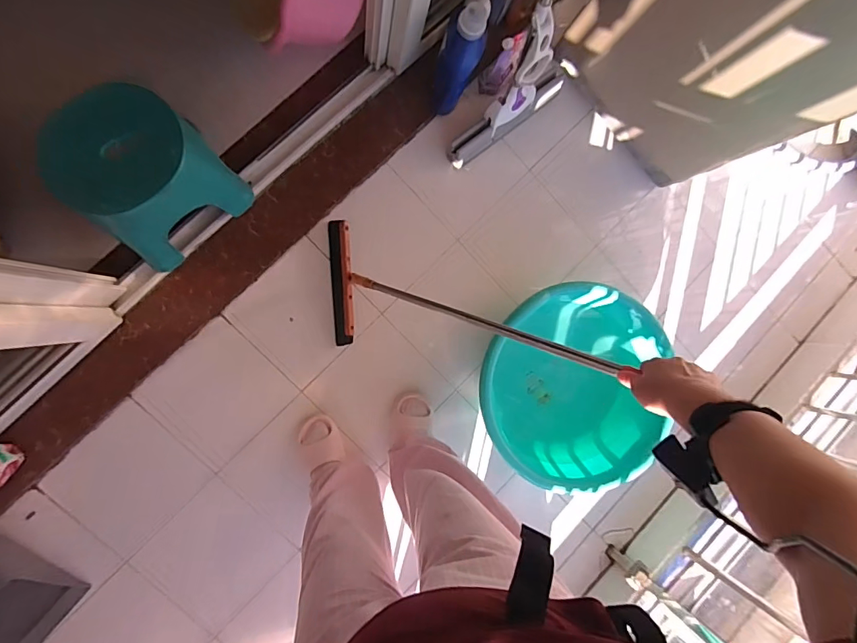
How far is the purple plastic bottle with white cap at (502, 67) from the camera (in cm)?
118.2
